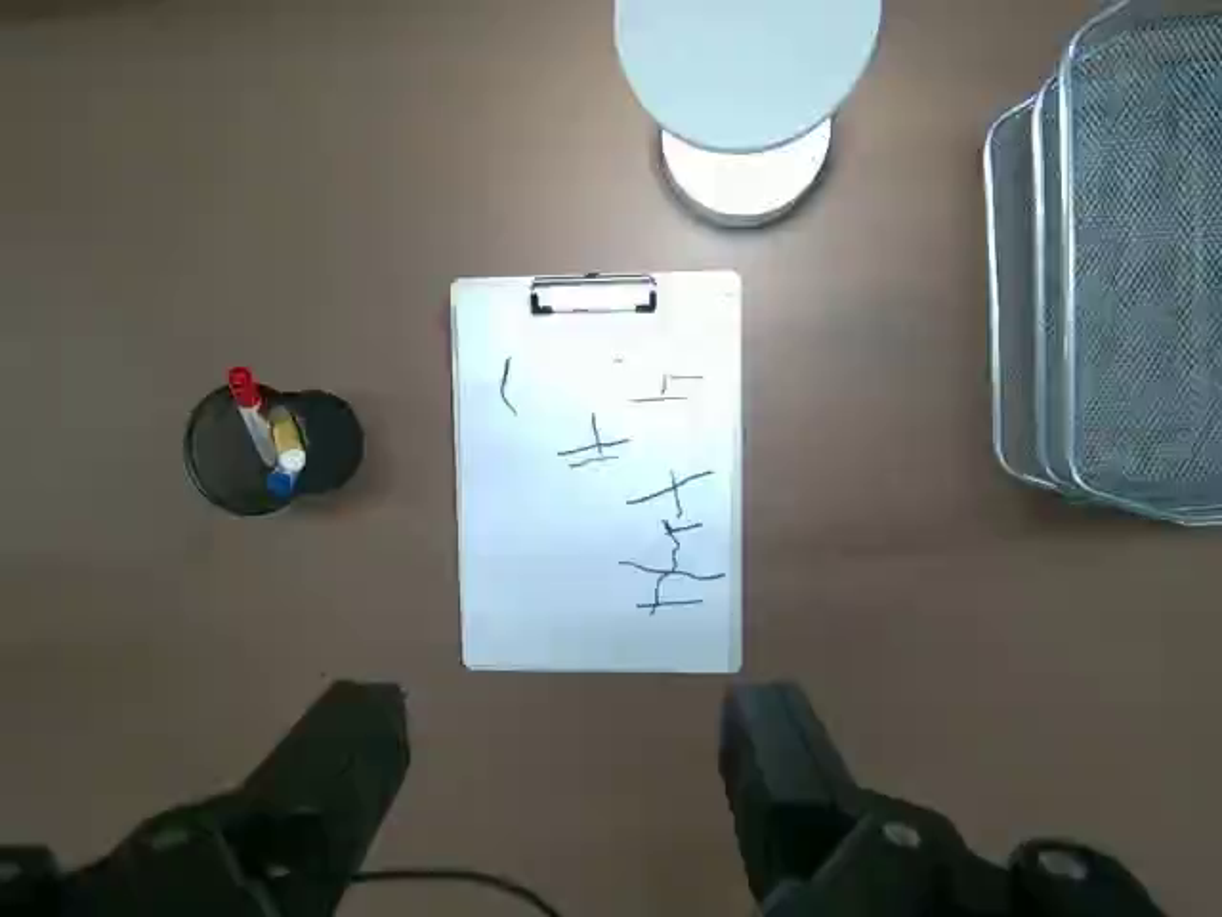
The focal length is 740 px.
i wonder if the paper is wider than 30cm

No.

What depth does the camera see the pen holder at? [centimetres] Reply in plain English.

I'd say 52.6cm.

